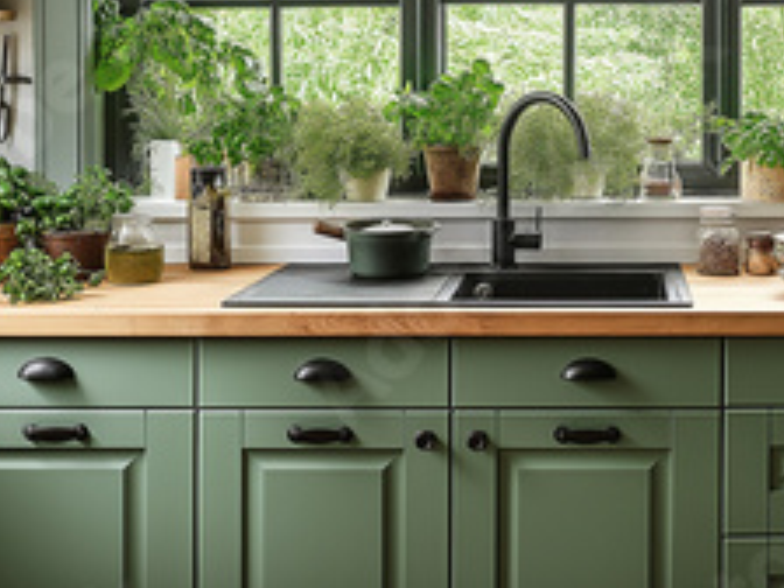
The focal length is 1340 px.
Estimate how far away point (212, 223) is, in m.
3.518
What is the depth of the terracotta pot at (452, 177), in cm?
366.4
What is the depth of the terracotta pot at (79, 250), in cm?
336.9
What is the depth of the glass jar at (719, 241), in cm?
343.4
